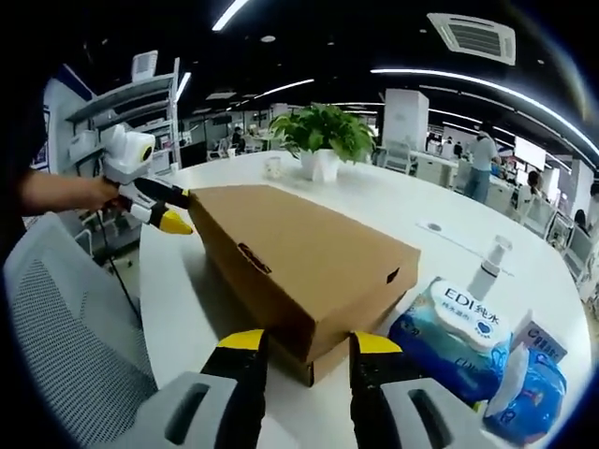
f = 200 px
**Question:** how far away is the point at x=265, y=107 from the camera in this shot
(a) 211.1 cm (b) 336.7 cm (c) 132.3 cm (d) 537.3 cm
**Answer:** (d) 537.3 cm

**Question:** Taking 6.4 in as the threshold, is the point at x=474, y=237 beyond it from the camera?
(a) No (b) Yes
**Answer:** (b) Yes

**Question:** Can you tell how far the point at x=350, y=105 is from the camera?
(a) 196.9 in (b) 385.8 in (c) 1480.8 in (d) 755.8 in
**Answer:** (a) 196.9 in

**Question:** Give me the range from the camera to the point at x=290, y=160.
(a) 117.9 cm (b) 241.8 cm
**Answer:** (a) 117.9 cm

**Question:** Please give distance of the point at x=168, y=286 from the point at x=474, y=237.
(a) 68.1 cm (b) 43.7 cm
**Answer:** (a) 68.1 cm

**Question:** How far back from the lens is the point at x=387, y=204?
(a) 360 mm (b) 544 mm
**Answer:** (b) 544 mm

